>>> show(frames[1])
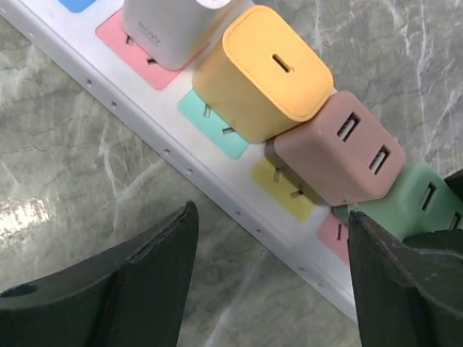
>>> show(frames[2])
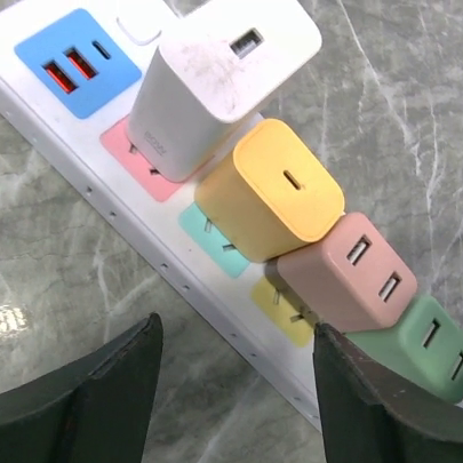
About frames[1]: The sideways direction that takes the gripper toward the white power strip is right.
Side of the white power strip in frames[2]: left.
